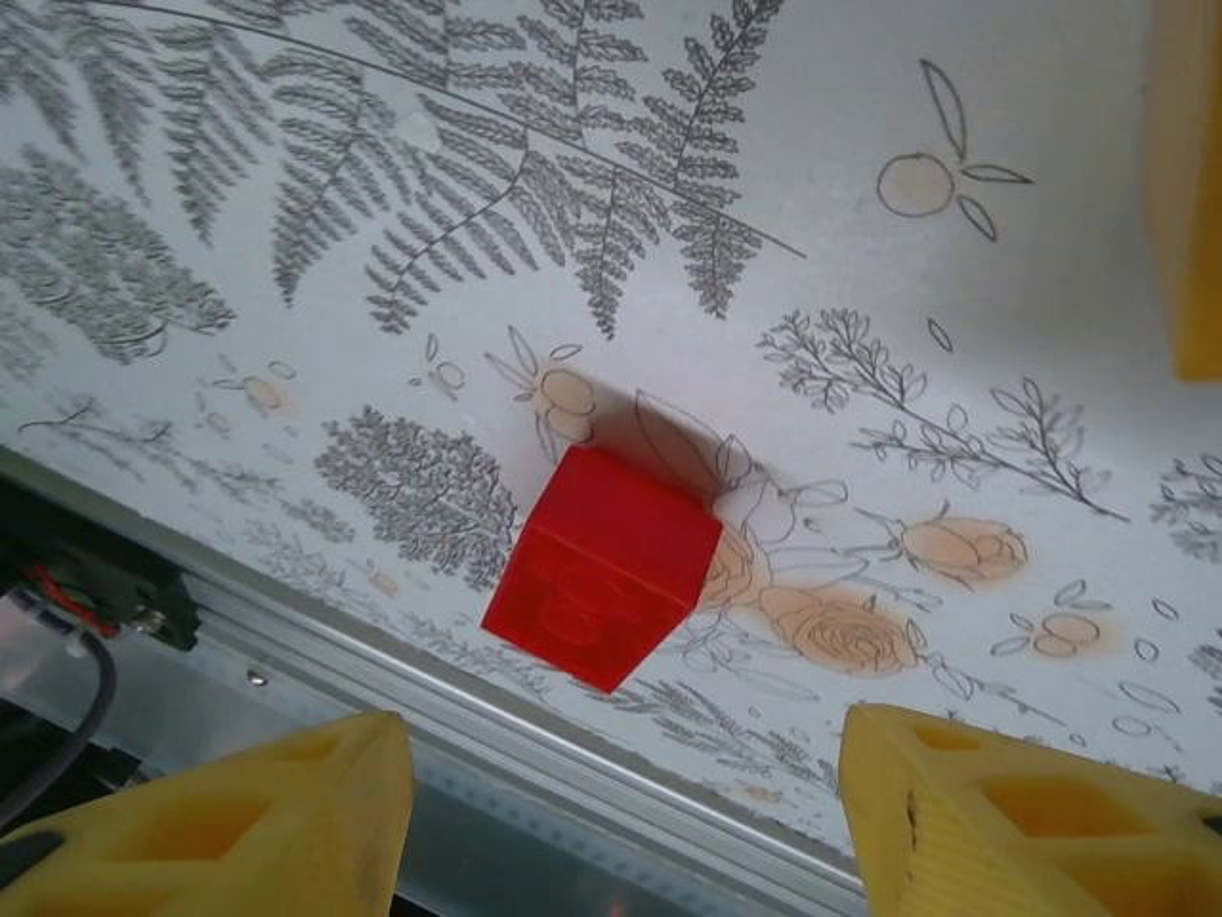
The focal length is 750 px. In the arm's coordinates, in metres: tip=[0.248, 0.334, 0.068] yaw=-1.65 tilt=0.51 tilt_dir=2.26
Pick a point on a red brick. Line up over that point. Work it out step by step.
Red brick: at (602, 564)
Where the gripper would land: (737, 455)
Offset right in the image ≈ -0.016 m
Offset up in the image ≈ -0.009 m
Image right, in the arm's axes = (cos(yaw), sin(yaw)) = (cos(-1.65), sin(-1.65)) = (-0.079, -0.997)
Image up, in the arm's axes = (-sin(yaw), cos(yaw)) = (0.997, -0.079)
Move = offset right * image right + offset up * image up = -0.016 * (-0.079, -0.997) + (-0.009) * (0.997, -0.079) = (-0.008, 0.017) m
New position = tip + move = (0.248, 0.334) + (-0.008, 0.017) = (0.240, 0.351) m
Distance to move = sqrt((-0.008)^2 + 0.017^2) = 0.019 m
Lined up before moving (within 0.02 m)? 0.019 < 0.02, so yes
